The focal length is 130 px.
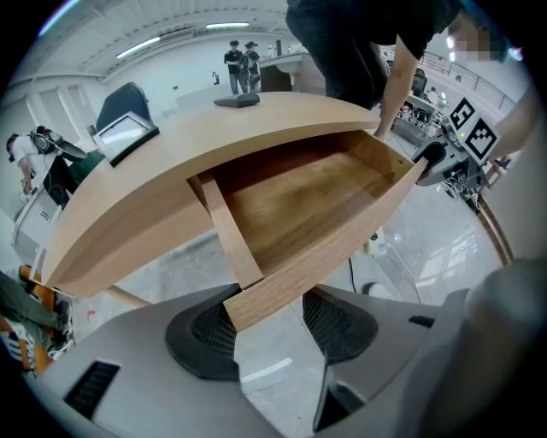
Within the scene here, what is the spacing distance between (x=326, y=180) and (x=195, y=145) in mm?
169

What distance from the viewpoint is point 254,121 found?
0.134 metres

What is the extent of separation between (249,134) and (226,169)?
0.290 feet

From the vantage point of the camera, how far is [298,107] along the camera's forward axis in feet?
0.599

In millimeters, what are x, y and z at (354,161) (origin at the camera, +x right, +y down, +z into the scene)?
(148, -107, 199)

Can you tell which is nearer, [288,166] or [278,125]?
[278,125]

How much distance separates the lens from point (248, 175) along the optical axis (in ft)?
0.573

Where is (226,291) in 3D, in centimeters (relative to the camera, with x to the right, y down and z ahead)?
(-3.1, 4.8, 7.7)

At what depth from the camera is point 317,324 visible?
72mm

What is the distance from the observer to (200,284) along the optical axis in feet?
1.411

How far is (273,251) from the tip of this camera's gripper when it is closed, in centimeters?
2.9

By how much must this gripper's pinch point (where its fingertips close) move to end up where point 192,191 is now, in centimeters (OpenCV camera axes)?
(-10.5, -8.8, 2.9)

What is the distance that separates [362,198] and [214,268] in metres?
0.522

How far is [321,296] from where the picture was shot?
0.072 m

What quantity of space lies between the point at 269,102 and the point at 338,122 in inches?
7.08

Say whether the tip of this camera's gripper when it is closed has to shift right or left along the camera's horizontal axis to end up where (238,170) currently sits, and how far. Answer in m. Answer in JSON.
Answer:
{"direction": "left", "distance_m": 0.059}

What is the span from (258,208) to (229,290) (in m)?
0.095

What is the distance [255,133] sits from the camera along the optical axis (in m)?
0.109

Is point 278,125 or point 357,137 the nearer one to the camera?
point 278,125

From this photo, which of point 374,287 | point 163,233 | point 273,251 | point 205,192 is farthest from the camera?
point 374,287

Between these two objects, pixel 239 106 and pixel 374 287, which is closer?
pixel 239 106

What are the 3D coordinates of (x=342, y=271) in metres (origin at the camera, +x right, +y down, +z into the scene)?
(0.267, 0.199, 0.442)

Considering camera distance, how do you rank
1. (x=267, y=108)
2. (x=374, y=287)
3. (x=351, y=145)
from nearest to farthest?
(x=267, y=108) < (x=351, y=145) < (x=374, y=287)

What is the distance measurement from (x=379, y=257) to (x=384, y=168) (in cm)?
47.4

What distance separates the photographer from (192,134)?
127 mm

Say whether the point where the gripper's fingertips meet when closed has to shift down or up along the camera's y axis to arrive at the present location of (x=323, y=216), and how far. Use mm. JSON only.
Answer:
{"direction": "up", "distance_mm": 58}

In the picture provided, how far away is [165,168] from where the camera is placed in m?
0.086
